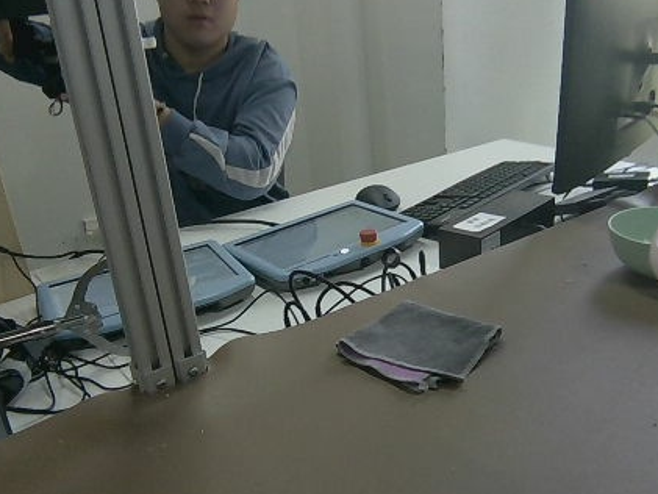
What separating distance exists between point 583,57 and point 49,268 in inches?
36.58

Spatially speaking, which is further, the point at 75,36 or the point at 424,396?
the point at 424,396

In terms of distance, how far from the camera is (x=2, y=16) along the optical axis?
1091 mm

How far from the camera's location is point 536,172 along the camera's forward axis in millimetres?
1476

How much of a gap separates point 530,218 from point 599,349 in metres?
0.527

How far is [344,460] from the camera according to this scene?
1.873 ft

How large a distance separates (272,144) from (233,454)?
0.941 m

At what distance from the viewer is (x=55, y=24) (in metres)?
0.565

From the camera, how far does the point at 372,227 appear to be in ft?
4.205

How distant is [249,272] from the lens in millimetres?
1132

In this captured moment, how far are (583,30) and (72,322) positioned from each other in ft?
2.553

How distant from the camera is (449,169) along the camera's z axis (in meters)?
1.682

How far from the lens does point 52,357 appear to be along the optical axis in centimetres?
97.8

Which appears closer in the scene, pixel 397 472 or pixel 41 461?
pixel 397 472

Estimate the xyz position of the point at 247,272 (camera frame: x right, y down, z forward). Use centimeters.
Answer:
(-12.6, 4.0, 113.2)

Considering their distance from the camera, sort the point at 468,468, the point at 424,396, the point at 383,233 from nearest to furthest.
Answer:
1. the point at 468,468
2. the point at 424,396
3. the point at 383,233

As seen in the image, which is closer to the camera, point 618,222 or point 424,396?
point 424,396

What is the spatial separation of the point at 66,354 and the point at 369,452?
568mm

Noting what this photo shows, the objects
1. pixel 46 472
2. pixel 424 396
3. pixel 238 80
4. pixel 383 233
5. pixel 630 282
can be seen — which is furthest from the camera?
pixel 238 80

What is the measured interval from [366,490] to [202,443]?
0.155 metres

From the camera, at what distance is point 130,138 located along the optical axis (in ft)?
1.986

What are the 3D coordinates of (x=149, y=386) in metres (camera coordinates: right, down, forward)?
(-0.168, 0.131, 0.683)

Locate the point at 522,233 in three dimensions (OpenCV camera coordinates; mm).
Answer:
(317, -22, 1181)
